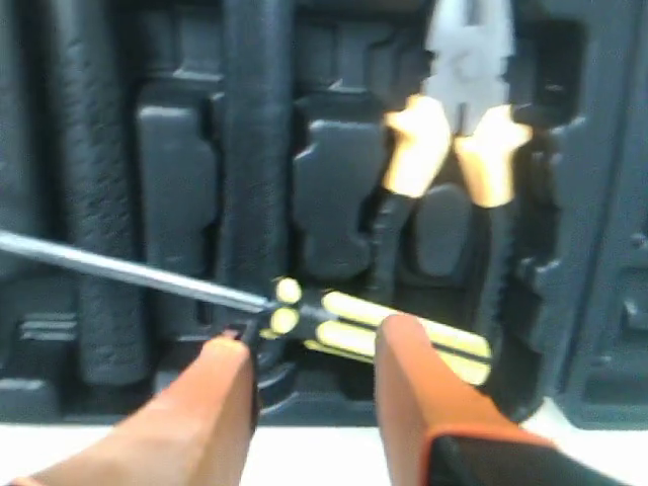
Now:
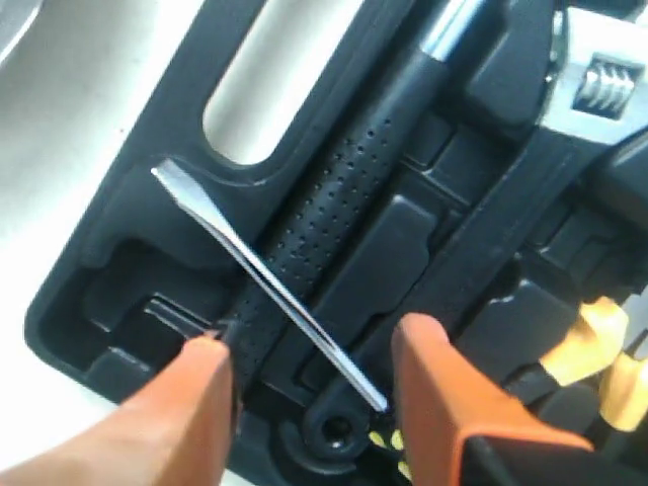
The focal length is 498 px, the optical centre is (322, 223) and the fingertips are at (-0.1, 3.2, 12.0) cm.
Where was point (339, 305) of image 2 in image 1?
[168, 238]
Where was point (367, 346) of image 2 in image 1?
[225, 262]
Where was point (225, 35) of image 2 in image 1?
out of view
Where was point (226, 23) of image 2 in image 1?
out of view
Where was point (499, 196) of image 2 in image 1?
[239, 57]
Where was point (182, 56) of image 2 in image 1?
out of view
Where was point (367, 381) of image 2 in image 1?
[243, 292]
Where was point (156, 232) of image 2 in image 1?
out of view
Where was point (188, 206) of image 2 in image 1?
out of view
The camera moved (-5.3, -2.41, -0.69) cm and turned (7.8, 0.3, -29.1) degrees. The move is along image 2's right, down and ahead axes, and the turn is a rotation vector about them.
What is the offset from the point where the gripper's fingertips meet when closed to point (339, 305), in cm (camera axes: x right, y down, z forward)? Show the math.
Match in image 1: (168, 238)
Lens distortion: small
Corrected for the turn = (168, 238) rotated by (-7.8, -0.3, 29.1) degrees = (160, 225)
Disparity in x = 160 - 339 = -179 px
Pixels from centre = 160 - 322 = -162 px
Depth = (focal length * move right - pixels from centre * move ahead) / disparity = (498 * (-5.3) - (-162) * (-0.69)) / (-179) = (-2639.4 - 111.78) / (-179) = -2751.18 / (-179) = 15.4 cm
Right of the camera = (x - centre x) * depth / focal length = (339 - 322) * 15.4 / 498 = 0.5 cm
Down from the camera = (y - centre y) * depth / focal length = (305 - 223) * 15.4 / 498 = 2.5 cm
From the fingertips = (right, down, depth) - fingertips = (0.5, 2.5, 15.4) - (-0.1, 3.2, 12.0) = (0.6, -0.7, 3.4) cm
Would closing now pinch that exact spot? no
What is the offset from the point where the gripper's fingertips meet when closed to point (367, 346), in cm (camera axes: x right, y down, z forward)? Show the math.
Match in image 1: (225, 262)
Lens distortion: small
Corrected for the turn = (225, 262) rotated by (-7.8, -0.3, 29.1) degrees = (197, 274)
Disparity in x = 197 - 367 = -170 px
Pixels from centre = 197 - 322 = -125 px
Depth = (focal length * move right - pixels from centre * move ahead) / disparity = (498 * (-5.3) - (-125) * (-0.69)) / (-170) = (-2639.4 - 86.25) / (-170) = -2725.65 / (-170) = 16.0 cm
Right of the camera = (x - centre x) * depth / focal length = (367 - 322) * 16.0 / 498 = 1.4 cm
Down from the camera = (y - centre y) * depth / focal length = (346 - 223) * 16.0 / 498 = 4.0 cm
From the fingertips = (right, down, depth) - fingertips = (1.4, 4.0, 16.0) - (-0.1, 3.2, 12.0) = (1.5, 0.8, 4.0) cm
Would closing now pinch that exact spot? no
